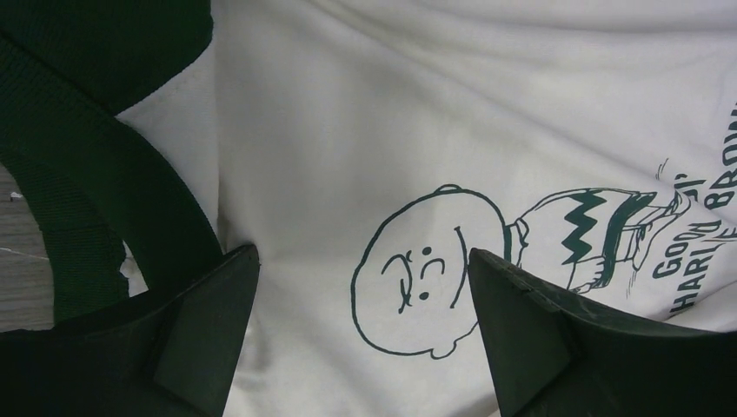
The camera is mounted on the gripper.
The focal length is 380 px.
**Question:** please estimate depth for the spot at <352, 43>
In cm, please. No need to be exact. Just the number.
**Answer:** 14

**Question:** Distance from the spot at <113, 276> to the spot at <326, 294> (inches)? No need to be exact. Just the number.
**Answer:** 3

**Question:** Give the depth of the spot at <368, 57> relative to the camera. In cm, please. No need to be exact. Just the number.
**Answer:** 14

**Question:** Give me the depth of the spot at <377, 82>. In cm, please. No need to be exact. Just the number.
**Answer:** 15

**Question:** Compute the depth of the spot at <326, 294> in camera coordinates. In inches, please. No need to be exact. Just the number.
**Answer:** 7

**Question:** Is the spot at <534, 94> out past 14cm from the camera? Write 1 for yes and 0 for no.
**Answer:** 1

